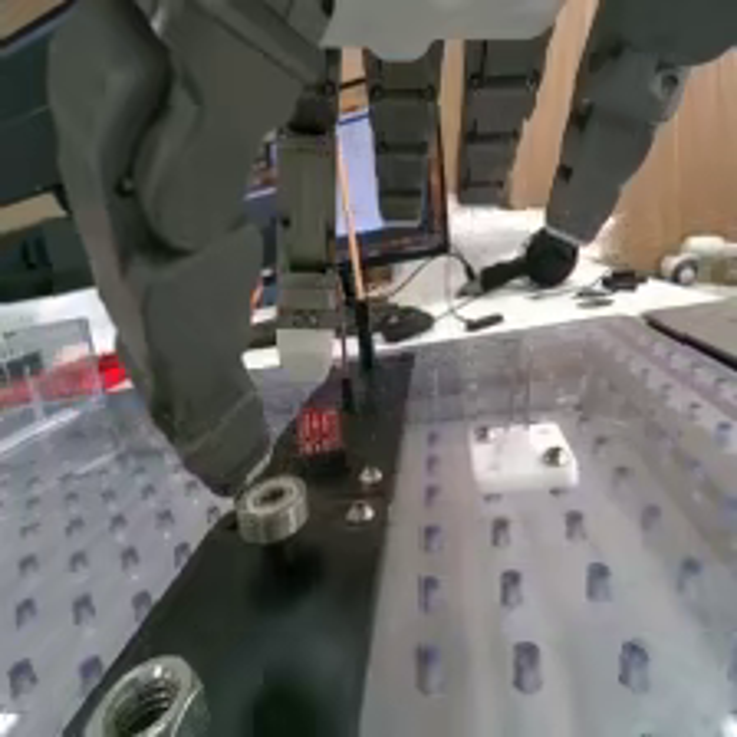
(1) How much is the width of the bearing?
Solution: approximately 0.023 m
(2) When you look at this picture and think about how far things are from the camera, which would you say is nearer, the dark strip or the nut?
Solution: the nut
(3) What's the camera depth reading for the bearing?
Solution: approximately 0.139 m
